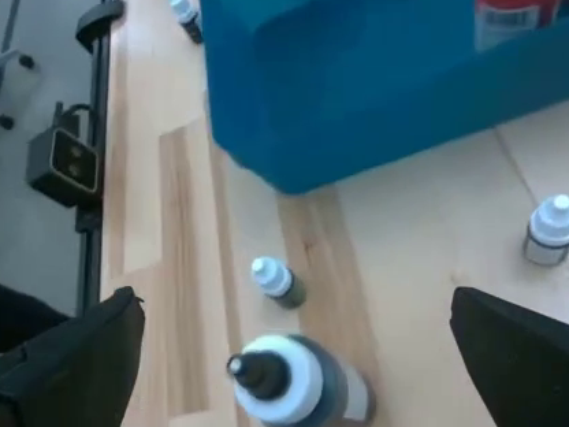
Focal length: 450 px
What's the along-axis gap between the gripper tips and the white-topped bottle at column 554, row 221 (centimetres)?
7.2 cm
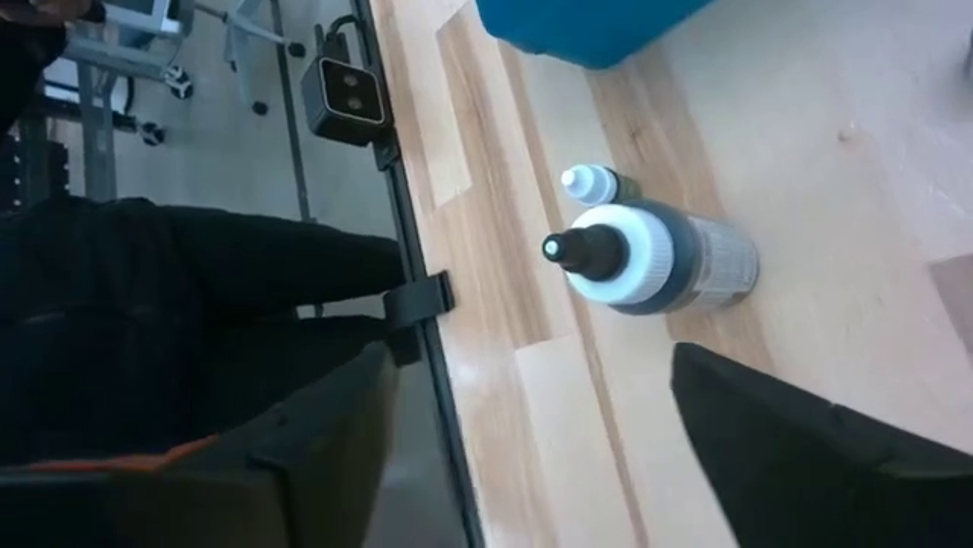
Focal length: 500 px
What's the along-axis gap between the gripper tips and the white-topped bottle at column 593, row 183 (centimetres)?
10.6 cm
